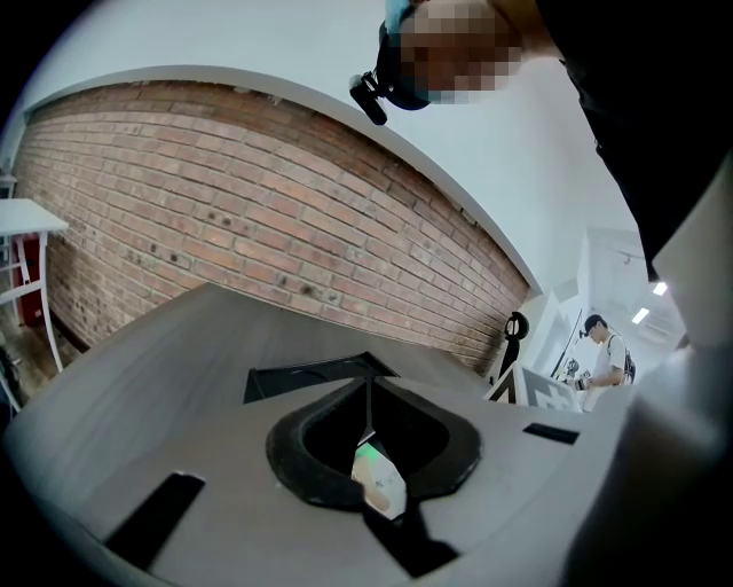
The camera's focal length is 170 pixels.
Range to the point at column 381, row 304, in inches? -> I'd estimate 27.5 in.
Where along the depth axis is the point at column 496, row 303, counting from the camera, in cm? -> Its depth is about 98.4 cm.
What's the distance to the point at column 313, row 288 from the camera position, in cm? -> 59.1 cm or so.
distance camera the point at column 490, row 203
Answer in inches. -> About 23.3 in.
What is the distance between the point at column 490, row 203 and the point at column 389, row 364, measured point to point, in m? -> Just about 0.754 m.
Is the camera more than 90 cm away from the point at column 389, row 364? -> no
